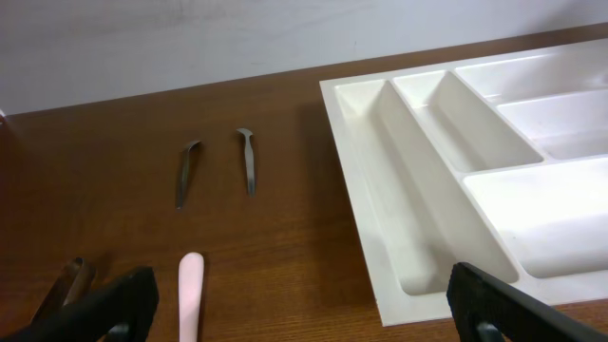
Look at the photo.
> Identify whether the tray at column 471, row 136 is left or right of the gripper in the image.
right
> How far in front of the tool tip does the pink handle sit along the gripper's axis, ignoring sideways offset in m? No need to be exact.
0.14 meters
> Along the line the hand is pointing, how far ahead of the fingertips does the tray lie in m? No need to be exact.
0.27 meters
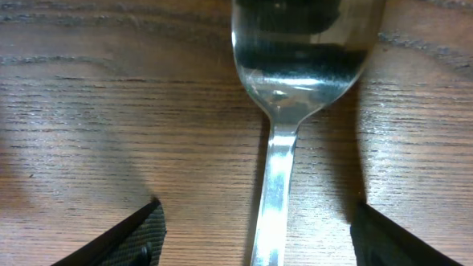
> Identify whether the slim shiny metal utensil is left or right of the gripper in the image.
right
